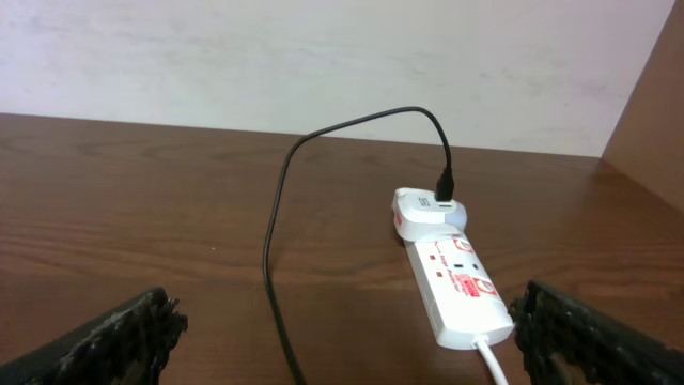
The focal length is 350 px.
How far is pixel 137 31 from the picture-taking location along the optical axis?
0.511 metres

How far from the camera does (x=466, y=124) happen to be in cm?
63.3

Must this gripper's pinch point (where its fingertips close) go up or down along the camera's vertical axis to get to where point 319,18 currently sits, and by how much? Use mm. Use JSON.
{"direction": "up", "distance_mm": 297}

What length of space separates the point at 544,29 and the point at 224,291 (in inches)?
23.94

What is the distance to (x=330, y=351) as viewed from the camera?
0.861ft

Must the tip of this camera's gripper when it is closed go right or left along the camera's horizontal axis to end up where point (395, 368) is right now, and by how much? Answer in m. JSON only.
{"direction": "right", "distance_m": 0.043}

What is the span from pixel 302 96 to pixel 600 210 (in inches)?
19.18

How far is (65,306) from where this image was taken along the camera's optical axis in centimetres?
27.4

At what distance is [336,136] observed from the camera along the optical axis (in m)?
0.624

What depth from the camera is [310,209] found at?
41.8 cm

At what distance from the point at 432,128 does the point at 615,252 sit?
33.1 cm

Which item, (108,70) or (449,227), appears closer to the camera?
(449,227)

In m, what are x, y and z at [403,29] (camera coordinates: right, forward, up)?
(0.101, 0.543, 0.253)

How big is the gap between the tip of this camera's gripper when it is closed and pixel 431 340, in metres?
0.217

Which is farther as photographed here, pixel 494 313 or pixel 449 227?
pixel 449 227

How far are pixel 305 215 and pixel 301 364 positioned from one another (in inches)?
7.22

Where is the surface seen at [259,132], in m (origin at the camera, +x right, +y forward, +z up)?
(-0.138, 0.601, 0.102)

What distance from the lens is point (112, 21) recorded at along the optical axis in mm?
501

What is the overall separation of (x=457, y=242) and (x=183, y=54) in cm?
48.4

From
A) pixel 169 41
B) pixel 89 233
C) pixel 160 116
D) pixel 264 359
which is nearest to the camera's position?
pixel 264 359

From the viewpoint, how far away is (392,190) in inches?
18.55

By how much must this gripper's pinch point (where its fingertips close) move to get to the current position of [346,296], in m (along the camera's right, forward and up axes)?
(0.007, 0.215, -0.060)

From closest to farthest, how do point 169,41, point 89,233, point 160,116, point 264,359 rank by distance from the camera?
point 264,359 < point 89,233 < point 169,41 < point 160,116

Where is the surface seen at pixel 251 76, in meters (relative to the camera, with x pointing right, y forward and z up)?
(-0.142, 0.564, 0.186)

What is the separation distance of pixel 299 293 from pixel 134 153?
0.351 m

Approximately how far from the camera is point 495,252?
38.9cm

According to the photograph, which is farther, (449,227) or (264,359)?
(449,227)
